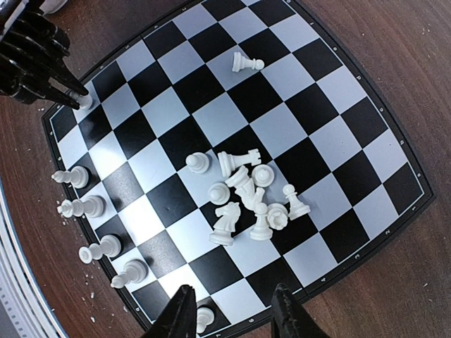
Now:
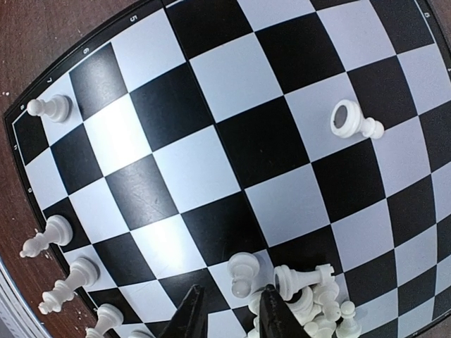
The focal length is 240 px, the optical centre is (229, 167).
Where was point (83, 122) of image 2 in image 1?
[100, 103]
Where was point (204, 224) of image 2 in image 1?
[171, 141]
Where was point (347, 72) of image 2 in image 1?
[238, 44]
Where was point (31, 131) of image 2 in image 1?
[64, 118]
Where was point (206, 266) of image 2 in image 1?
[176, 171]
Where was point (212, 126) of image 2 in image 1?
[171, 86]
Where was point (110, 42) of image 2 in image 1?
[115, 60]
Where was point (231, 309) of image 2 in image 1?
[198, 208]
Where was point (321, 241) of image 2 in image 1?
[246, 136]
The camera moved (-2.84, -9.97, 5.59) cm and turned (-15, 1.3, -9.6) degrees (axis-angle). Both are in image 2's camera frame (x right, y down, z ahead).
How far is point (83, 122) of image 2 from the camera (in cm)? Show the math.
In image 1: (100, 103)
Lens distortion: too large to triangulate
Depth ≈ 10.9 cm
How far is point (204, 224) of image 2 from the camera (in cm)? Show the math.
In image 1: (171, 141)
Lens distortion: small
With the camera's turn undone = (171, 141) rotated by (15, -1.3, 9.6) degrees = (172, 63)
Shift in y = 63 − 224 = -161 px
Pixels from centre = 63 − 167 = -104 px
Depth = (focal length × move down − pixels from centre × move ahead) ÷ shift = (240 × (-9.97) − (-104) × 5.59) ÷ (-161) = (-2392.8 − (-581.36)) ÷ (-161) = -1811.44 ÷ (-161) = 11.3 cm
